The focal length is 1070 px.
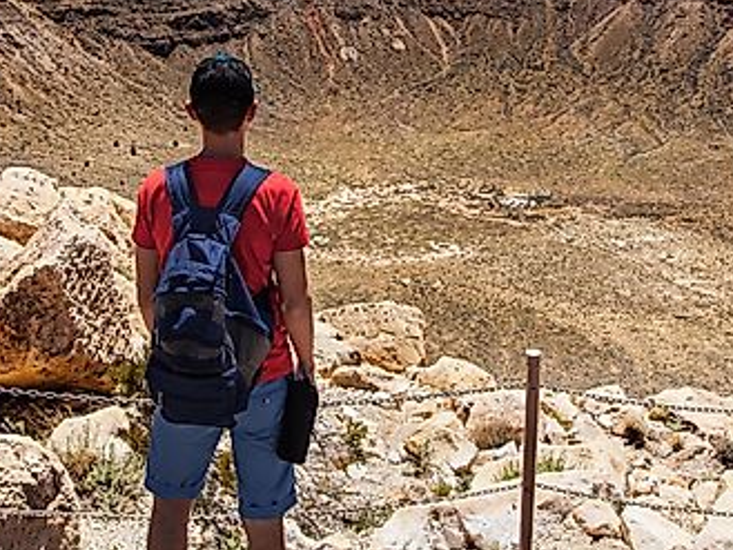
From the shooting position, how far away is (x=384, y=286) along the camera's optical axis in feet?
87.9

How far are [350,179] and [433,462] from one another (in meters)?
31.0

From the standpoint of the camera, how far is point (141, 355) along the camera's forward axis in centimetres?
959

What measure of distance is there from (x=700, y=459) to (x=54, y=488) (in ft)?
30.8

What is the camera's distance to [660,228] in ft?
110

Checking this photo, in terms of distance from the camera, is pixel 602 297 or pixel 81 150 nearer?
pixel 602 297

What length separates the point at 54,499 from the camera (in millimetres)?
5615

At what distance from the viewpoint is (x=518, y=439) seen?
11.3 meters

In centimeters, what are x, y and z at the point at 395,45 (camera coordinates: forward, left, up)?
(5991, -166, 1315)

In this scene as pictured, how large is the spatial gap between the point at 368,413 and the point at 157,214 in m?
8.50

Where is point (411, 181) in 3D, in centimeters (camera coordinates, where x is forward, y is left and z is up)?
(4065, -171, 363)

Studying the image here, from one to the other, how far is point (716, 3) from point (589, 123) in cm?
1404

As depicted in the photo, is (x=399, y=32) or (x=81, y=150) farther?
(x=399, y=32)

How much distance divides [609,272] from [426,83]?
98.5 feet

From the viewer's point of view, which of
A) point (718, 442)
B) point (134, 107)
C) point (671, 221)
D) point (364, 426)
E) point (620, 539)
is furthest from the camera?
point (134, 107)

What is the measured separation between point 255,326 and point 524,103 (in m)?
50.6

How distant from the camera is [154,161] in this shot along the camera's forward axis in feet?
134

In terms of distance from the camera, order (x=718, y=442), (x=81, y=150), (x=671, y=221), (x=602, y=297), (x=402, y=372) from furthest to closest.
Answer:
1. (x=81, y=150)
2. (x=671, y=221)
3. (x=602, y=297)
4. (x=402, y=372)
5. (x=718, y=442)

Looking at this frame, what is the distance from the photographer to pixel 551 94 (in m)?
53.5

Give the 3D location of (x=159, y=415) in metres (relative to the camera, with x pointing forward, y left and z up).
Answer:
(4.07, 0.77, -0.51)

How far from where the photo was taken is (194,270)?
367cm

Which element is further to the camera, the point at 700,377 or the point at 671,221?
the point at 671,221

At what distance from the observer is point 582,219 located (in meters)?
34.8
